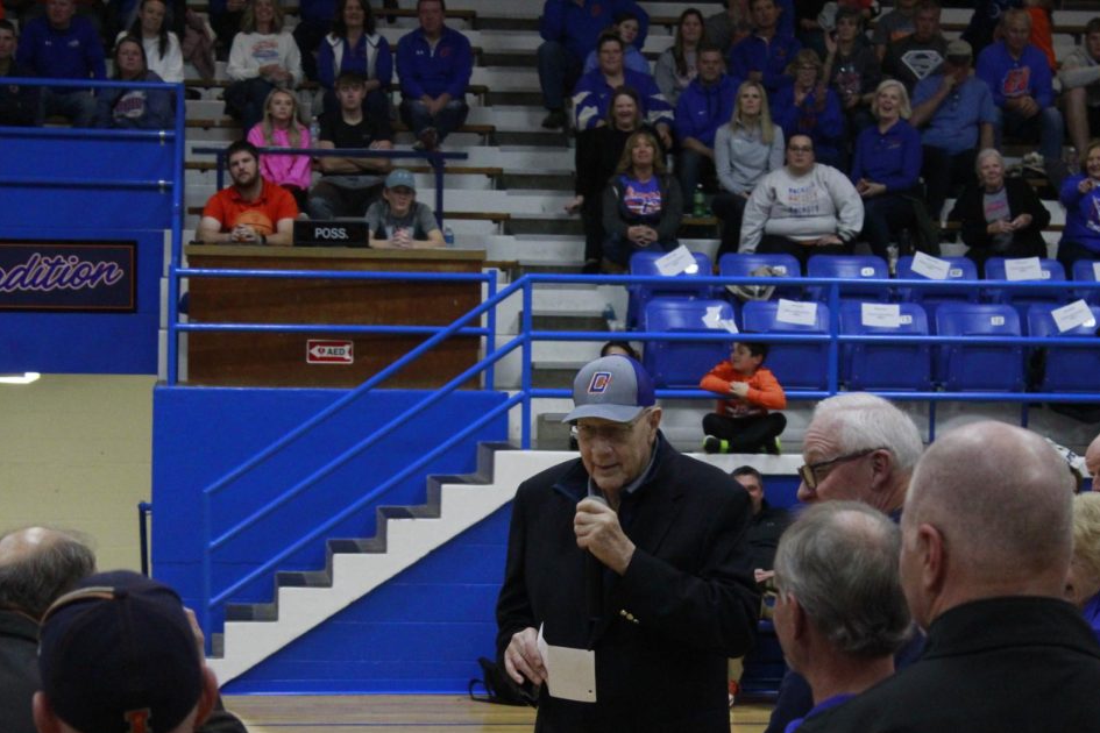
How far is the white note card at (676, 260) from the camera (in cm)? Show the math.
Edges: (659, 275), (693, 255)
Real size ≈ 24.8 cm
Size in pixels = √((693 - 659)² + (275 - 255)²) = 39 px
Focal length ≈ 1710 px
Distance from the camera = focal length × real size / size in pixels = 1710 × 24.8 / 39 = 1087.4 cm
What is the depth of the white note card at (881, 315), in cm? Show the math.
Edges: (860, 318), (907, 320)
Real size ≈ 28.4 cm
Size in pixels = √((907 - 860)² + (320 - 318)²) = 47 px
Distance from the camera = focal length × real size / size in pixels = 1710 × 28.4 / 47 = 1033.3 cm
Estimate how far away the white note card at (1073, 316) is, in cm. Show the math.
Edges: (1053, 323), (1092, 311)
Real size ≈ 24.8 cm
Size in pixels = √((1092 - 1053)² + (323 - 311)²) = 41 px
Distance from the camera = focal length × real size / size in pixels = 1710 × 24.8 / 41 = 1034.3 cm
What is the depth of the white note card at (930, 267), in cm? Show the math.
Edges: (911, 261), (950, 273)
Real size ≈ 25.9 cm
Size in pixels = √((950 - 911)² + (273 - 261)²) = 41 px
Distance from the camera = focal length × real size / size in pixels = 1710 × 25.9 / 41 = 1080.2 cm
